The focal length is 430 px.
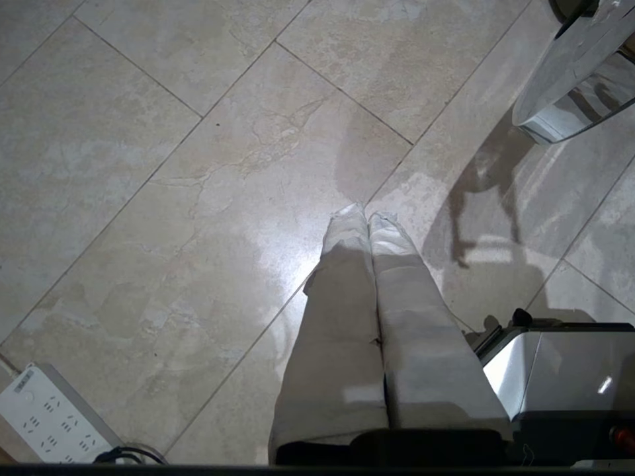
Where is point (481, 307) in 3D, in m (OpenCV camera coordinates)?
(0.294, 0.123, 0.754)

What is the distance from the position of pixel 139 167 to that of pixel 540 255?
759 mm

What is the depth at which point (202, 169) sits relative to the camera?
2.655ft

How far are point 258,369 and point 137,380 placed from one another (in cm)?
21.5

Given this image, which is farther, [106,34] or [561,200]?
[106,34]

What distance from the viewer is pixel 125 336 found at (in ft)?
2.538

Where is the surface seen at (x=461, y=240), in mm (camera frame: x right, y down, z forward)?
(262, 5, 770)

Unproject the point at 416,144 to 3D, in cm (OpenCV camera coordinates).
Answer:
(18.6, -17.5, 79.8)

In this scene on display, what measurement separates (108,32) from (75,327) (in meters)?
0.576

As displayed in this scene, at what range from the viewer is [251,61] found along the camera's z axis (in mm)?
835

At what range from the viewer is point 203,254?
0.789 metres

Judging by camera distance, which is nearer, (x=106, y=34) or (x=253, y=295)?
(x=253, y=295)

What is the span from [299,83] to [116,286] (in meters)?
0.509

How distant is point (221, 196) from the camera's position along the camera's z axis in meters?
0.801

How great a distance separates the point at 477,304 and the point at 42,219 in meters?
0.819

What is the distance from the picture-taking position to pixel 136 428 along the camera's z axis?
0.750 meters

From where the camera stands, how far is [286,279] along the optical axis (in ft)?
2.548

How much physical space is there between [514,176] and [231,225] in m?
0.529

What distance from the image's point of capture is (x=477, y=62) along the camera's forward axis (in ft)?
2.685

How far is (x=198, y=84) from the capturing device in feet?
2.734

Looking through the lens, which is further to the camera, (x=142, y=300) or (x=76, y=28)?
(x=76, y=28)
